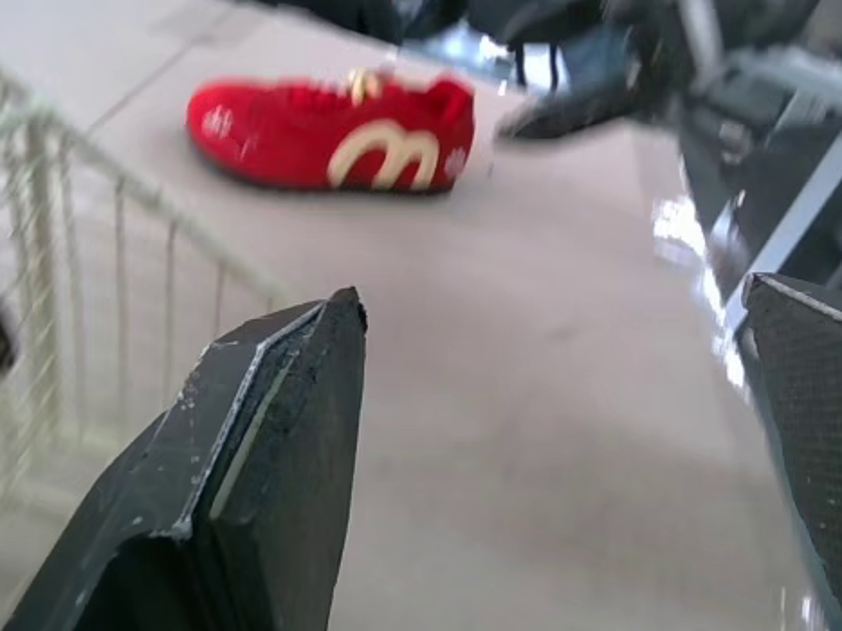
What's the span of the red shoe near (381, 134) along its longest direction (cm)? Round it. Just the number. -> 16
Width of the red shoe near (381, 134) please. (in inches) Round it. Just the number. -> 2
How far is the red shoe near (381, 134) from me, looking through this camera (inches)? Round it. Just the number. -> 16
